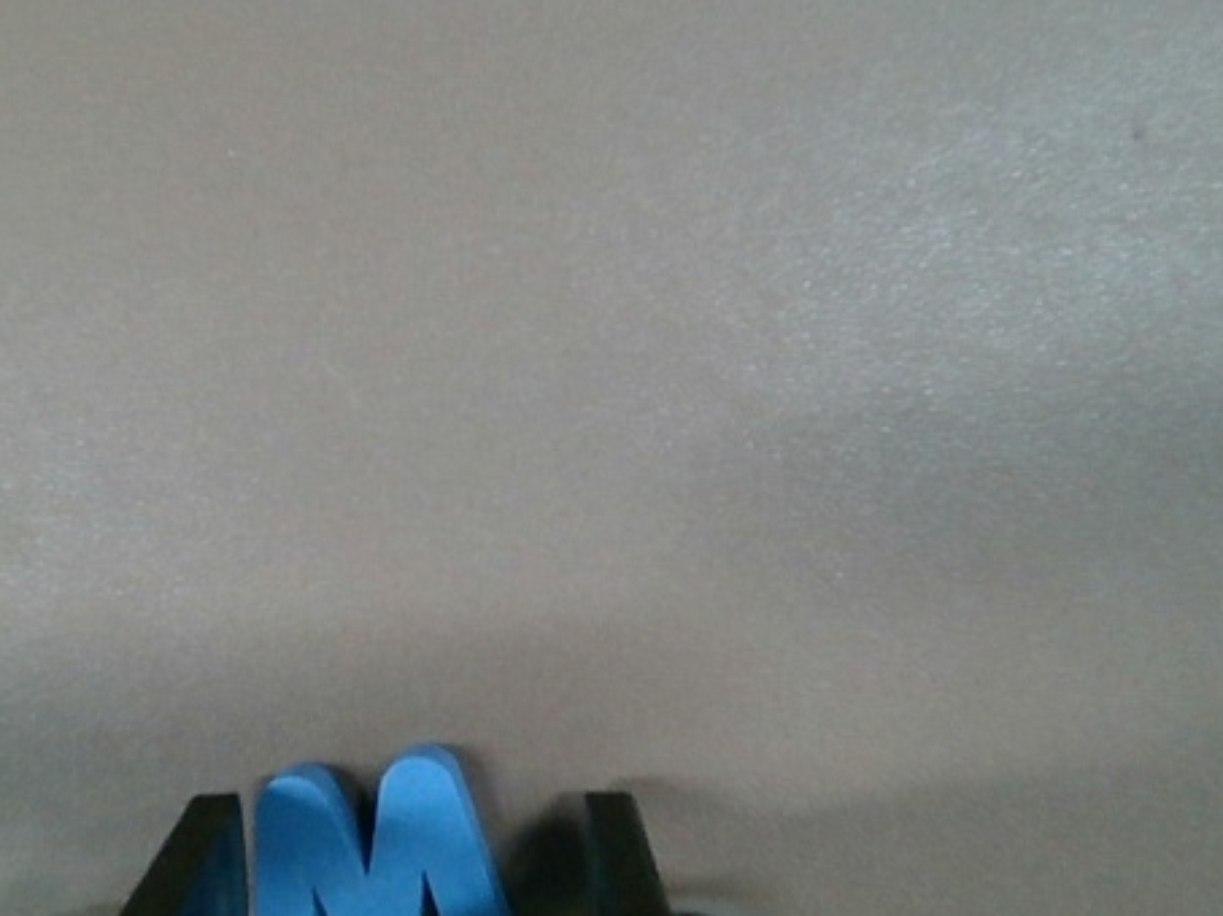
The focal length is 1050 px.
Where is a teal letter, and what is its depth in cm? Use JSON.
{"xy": [317, 871], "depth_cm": 15.3}
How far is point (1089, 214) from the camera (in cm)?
15.7
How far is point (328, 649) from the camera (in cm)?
16.4
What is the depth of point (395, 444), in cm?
16.5
